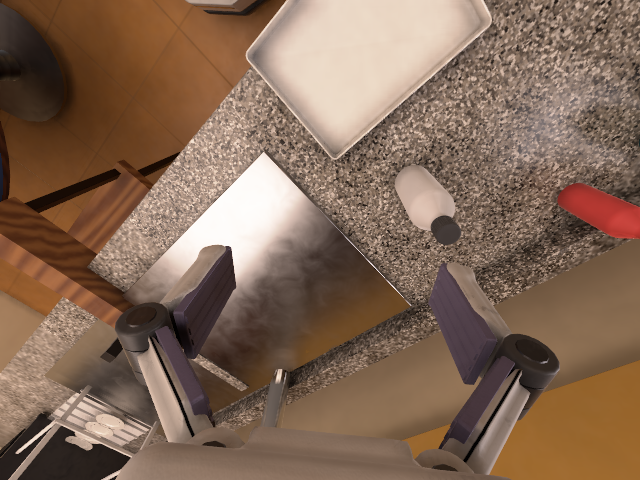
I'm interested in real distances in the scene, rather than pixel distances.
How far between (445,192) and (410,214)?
58 mm

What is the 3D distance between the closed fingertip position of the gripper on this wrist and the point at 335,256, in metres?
0.50

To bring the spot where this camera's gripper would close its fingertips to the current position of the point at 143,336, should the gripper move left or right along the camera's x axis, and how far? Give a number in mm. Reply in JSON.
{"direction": "left", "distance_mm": 60}

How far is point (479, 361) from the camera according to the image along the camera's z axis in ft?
0.31

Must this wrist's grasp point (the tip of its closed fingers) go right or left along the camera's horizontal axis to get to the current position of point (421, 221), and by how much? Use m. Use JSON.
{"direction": "right", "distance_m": 0.144}

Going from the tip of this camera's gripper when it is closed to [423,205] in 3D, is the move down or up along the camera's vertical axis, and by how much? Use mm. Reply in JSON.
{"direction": "up", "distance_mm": 67}

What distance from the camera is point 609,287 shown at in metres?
0.92

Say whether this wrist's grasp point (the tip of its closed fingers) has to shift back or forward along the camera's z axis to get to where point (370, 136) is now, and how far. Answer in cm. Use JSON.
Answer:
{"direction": "forward", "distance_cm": 38.0}

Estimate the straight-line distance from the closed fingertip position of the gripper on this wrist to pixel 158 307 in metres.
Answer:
0.07

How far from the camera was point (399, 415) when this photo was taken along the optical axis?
44.01 inches

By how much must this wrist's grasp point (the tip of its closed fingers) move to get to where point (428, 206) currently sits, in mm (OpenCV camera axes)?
(149, -65, 265)

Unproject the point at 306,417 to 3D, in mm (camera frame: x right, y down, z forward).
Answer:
(-71, 928, 1457)

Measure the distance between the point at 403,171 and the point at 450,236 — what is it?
0.675 ft

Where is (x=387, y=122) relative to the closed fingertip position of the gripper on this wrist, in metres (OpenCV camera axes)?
(0.115, -0.228, 0.367)

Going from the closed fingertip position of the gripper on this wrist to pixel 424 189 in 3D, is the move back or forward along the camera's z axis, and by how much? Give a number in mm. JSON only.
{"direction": "forward", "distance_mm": 286}

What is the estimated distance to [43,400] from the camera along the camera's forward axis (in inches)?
42.01

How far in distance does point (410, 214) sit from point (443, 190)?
0.190 ft

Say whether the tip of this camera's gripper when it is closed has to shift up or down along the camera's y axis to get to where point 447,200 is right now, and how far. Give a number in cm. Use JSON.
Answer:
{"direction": "up", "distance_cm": 7.4}

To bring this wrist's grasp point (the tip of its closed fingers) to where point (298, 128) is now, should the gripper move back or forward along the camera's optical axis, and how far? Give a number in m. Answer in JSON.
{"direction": "forward", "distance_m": 0.382}

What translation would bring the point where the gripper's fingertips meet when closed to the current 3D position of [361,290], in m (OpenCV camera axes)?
(0.095, 0.106, 0.542)
